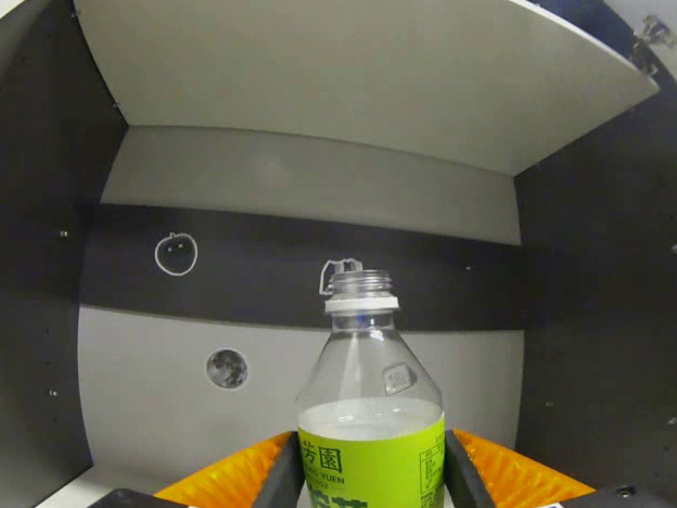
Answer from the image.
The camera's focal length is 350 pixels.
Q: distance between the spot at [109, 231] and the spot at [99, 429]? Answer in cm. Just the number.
23
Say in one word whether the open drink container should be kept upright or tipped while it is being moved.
upright
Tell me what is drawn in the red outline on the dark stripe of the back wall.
The outline is white, not red; it's a simple round fruit-like shape.
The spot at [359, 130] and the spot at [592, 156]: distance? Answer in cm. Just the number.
26
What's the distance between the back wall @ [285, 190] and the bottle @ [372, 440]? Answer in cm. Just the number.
30
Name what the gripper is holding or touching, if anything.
a plastic bottle
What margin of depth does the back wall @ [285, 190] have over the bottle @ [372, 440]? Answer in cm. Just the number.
25
